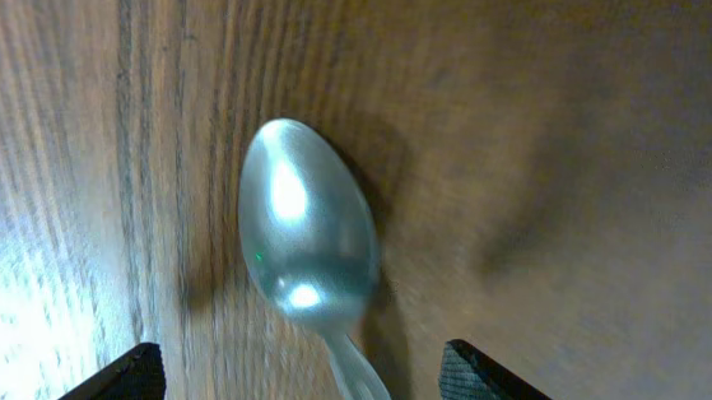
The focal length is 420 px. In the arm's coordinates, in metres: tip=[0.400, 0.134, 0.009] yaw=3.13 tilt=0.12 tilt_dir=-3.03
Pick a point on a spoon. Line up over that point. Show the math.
Spoon: at (308, 237)
Going straight down, the gripper lands at: (295, 319)
Gap right in the image ≈ 0.002 m
Gap up in the image ≈ 0.030 m
Image right, in the arm's axes = (cos(yaw), sin(yaw)) = (cos(3.13), sin(3.13)) = (-1.000, 0.012)
Image up, in the arm's axes = (-sin(yaw), cos(yaw)) = (-0.012, -1.000)
Move = gap right × image right + gap up × image up = 0.002 × (-1.000, 0.012) + 0.030 × (-0.012, -1.000) = (-0.002, -0.030) m
New position = tip + move = (0.400, 0.134) + (-0.002, -0.030) = (0.398, 0.104) m
Distance to move = √((-0.002)² + (-0.030)²) = 0.030 m
Lined up before moving (within 0.02 m)? 0.030 ≥ 0.02, so no
